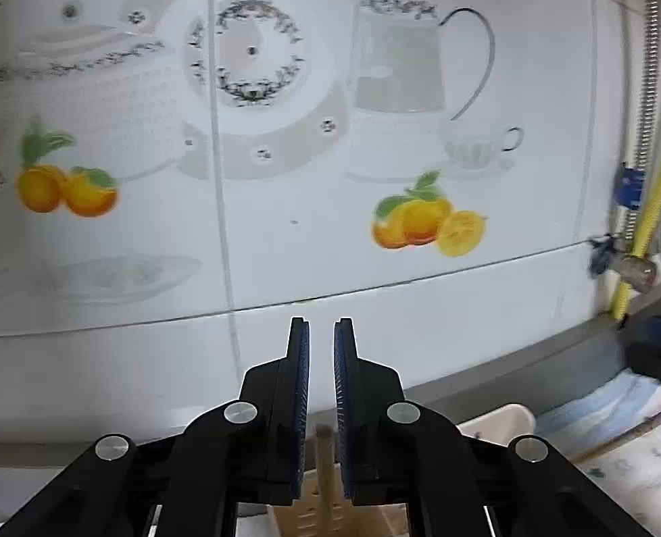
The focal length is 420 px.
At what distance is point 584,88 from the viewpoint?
0.988ft

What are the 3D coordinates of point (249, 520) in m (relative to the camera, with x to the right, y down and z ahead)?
(-0.071, 0.232, 0.326)

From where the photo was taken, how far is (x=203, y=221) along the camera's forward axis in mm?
243

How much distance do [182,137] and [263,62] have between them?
63 mm

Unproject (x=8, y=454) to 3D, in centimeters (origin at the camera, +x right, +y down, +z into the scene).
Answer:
(-26.7, 16.6, 24.6)

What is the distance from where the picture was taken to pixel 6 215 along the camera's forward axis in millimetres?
197

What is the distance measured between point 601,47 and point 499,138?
0.542ft

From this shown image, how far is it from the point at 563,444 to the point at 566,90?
38.5 centimetres

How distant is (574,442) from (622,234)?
247mm

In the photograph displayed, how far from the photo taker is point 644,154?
314 mm

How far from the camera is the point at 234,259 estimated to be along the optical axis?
261 millimetres

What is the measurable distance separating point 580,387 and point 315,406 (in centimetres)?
36.7

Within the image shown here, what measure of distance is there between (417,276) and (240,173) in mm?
156

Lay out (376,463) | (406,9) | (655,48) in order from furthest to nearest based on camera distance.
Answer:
1. (655,48)
2. (406,9)
3. (376,463)

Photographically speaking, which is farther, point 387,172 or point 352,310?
point 352,310

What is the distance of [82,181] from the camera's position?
20.7 centimetres

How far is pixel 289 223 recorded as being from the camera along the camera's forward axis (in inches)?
10.35

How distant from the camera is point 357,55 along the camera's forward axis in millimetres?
231

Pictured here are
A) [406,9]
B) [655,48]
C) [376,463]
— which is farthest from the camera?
[655,48]

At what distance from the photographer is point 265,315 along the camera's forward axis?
0.285 meters

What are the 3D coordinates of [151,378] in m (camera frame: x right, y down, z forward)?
(-0.129, 0.083, 0.277)

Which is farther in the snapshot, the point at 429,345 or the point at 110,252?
the point at 429,345
